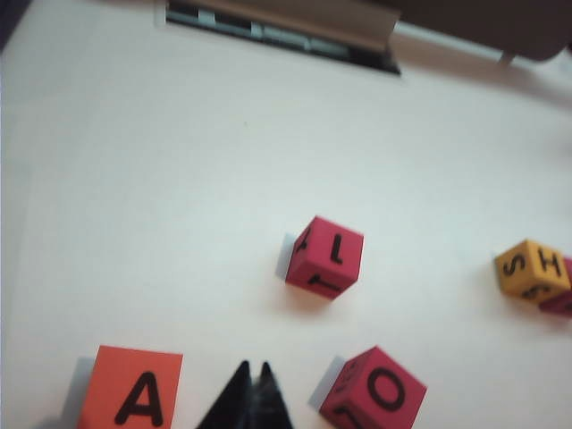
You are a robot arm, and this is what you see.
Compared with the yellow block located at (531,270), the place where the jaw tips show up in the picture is lower.
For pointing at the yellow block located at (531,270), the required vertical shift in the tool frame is down.
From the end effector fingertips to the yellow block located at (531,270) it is 436 millimetres.
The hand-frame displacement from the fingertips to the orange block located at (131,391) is 87 millimetres left, 128 millimetres down and 95 millimetres forward.
